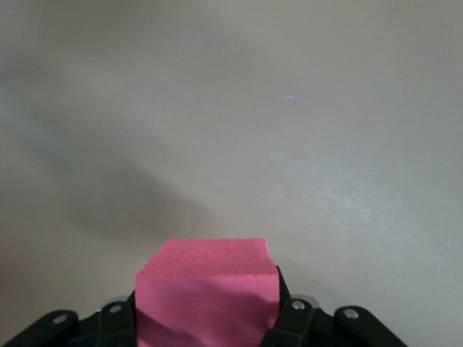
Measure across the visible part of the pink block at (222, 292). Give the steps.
True span ≈ 6.1 cm
Opposite edges: (135, 292), (278, 292)
Span in the image = 278 - 135 = 143 px
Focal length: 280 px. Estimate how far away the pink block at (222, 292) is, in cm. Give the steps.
Distance = focal length · true span / span in the image = 280 · 6.1 / 143 = 11.9 cm
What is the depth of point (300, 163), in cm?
30.8
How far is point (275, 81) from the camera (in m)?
0.304
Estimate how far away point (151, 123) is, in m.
0.298
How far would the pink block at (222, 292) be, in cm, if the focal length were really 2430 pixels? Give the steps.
Distance = focal length · true span / span in the image = 2430 · 6.1 / 143 = 103.7 cm
